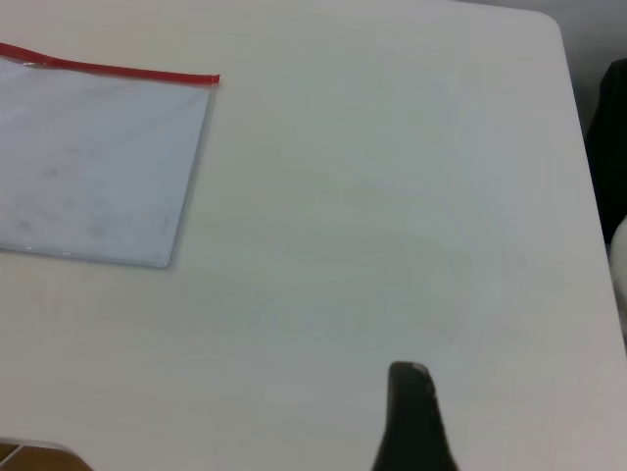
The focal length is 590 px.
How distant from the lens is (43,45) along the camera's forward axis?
2.122 feet

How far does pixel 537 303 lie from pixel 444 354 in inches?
3.99

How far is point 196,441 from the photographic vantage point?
0.447 meters

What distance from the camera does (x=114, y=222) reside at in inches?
21.23

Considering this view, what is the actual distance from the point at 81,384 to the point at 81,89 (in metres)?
0.313

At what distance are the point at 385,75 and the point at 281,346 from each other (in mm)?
337

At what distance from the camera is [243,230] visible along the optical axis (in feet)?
1.788

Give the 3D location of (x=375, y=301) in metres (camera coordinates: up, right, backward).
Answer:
(-0.053, 0.058, -0.516)

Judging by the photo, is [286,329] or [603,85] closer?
[286,329]

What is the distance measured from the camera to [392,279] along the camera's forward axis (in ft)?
1.735

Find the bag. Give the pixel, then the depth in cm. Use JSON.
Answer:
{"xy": [89, 177], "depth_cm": 56.2}

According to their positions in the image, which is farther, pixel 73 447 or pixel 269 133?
pixel 269 133

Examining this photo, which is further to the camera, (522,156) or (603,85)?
(603,85)

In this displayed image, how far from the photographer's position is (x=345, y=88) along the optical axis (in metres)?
0.645

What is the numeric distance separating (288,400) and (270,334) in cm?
5.7

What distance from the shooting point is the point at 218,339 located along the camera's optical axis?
0.489 metres

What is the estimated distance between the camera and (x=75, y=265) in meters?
0.515

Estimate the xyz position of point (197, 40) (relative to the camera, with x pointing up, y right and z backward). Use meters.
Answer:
(0.222, -0.123, -0.668)
